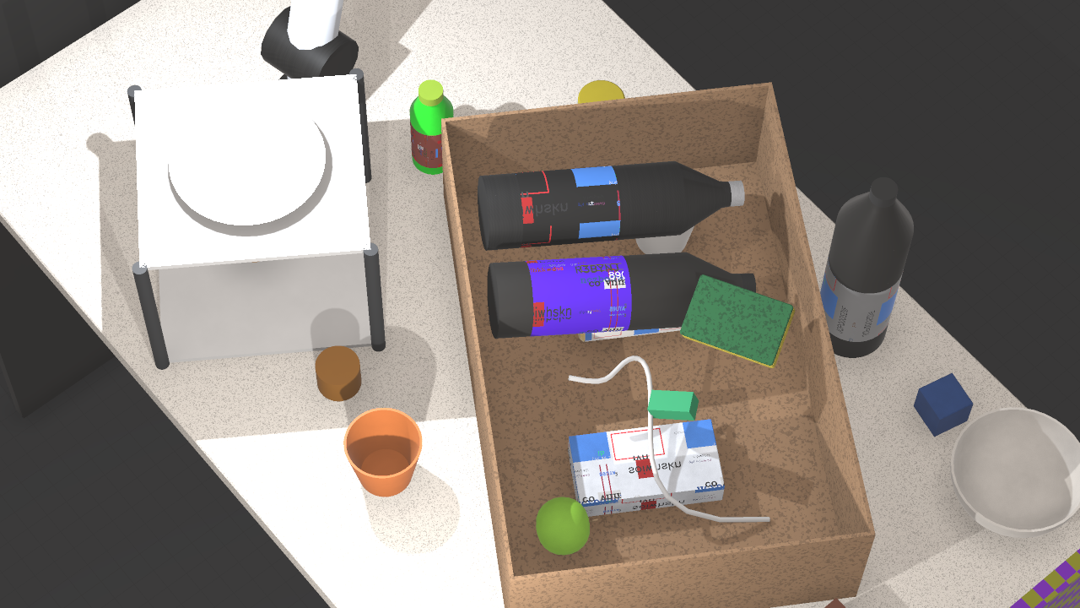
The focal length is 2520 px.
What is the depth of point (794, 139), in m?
4.121
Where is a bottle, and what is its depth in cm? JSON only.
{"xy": [597, 203], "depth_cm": 292.8}
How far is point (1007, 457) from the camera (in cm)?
296.3
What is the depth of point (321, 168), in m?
2.871
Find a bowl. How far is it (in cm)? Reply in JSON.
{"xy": [1017, 472], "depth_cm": 295.8}
